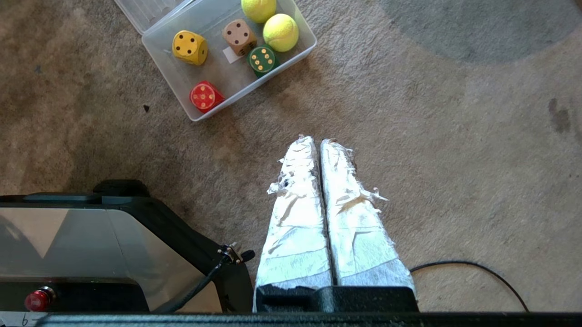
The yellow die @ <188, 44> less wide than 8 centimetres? yep
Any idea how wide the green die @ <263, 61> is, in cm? 4.9 centimetres
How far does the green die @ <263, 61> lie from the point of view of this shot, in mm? 542 millimetres
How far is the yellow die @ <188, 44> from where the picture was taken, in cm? 53.8 centimetres
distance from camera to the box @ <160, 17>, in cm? 58.8 centimetres
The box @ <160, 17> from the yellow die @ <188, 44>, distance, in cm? 11.9 centimetres
